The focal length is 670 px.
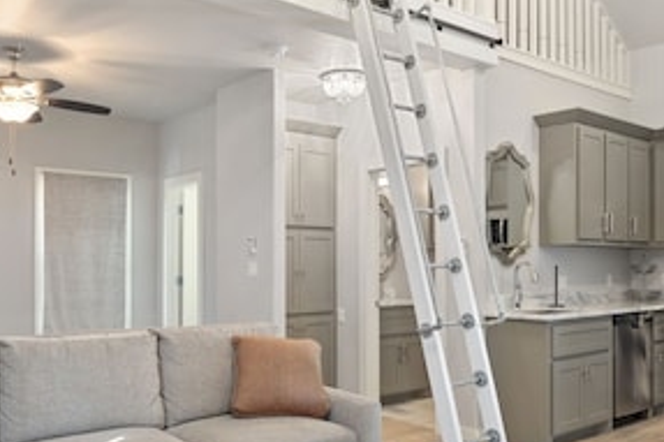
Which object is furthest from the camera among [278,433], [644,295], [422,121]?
[644,295]

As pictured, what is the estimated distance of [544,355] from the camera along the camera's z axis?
4.37m

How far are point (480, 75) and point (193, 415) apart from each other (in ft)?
10.5

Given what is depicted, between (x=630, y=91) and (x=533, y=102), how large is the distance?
5.24ft

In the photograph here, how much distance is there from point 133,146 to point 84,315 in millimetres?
1733

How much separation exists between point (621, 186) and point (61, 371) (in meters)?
4.65

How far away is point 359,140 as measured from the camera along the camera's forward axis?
6007 mm

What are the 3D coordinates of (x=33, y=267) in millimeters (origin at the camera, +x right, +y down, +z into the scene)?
(-2751, 432, 5869)

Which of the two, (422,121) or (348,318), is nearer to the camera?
(422,121)

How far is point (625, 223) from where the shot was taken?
5.69 metres

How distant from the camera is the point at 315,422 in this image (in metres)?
3.05

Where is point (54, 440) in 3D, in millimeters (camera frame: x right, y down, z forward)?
(-1150, 910, 2598)

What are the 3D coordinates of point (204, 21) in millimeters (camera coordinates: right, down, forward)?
(-763, -1157, 3946)

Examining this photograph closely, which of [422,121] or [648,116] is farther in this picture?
[648,116]

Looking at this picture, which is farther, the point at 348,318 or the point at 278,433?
the point at 348,318

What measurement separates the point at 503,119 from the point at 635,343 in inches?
76.2

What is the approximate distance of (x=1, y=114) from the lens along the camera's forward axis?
4122 millimetres

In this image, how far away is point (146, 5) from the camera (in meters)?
3.71

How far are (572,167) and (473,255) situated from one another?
108 cm

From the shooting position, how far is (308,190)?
5.83m

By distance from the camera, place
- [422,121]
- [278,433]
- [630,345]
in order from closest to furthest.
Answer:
[278,433] → [422,121] → [630,345]

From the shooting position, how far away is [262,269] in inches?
185

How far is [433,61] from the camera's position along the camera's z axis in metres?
4.75
